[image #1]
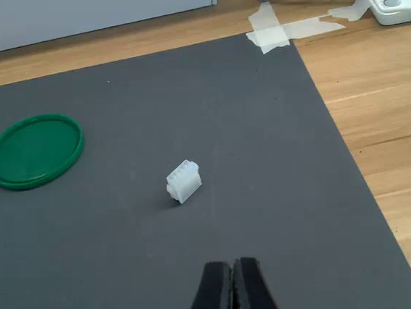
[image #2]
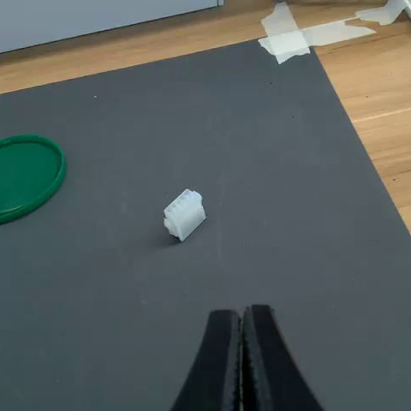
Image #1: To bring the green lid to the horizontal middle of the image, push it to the right.
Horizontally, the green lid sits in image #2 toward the left.
